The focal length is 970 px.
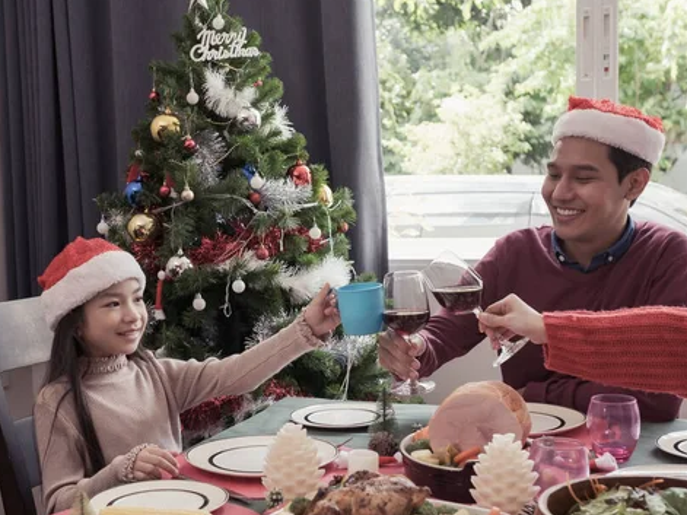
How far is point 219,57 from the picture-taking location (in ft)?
9.25

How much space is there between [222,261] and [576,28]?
4.80 ft

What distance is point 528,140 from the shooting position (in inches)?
137

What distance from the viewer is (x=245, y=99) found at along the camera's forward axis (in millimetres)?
2825

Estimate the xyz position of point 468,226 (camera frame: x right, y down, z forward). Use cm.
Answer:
(46, -11, 357)

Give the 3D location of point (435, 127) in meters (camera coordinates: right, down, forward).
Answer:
(0.34, -0.48, 3.56)

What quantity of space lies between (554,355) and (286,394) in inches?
51.3

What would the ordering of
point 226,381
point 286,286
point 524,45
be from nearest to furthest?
point 226,381
point 286,286
point 524,45

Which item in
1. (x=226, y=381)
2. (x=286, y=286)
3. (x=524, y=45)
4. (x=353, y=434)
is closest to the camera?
(x=353, y=434)

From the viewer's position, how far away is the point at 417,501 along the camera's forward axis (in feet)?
3.65

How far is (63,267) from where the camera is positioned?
2.01 metres

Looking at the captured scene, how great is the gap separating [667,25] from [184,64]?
1625 millimetres

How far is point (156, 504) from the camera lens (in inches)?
54.6

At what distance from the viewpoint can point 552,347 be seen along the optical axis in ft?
5.17

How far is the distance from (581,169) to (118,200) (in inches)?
55.1

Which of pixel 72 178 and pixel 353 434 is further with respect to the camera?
pixel 72 178

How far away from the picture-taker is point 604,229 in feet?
7.55

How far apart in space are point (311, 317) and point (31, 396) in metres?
1.87

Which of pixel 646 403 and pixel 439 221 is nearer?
pixel 646 403

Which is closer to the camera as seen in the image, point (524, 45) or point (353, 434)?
point (353, 434)

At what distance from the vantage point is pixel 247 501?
1418 mm

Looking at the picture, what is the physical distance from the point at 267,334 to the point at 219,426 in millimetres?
292

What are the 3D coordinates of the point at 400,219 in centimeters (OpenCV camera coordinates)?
(21, -14, 365)
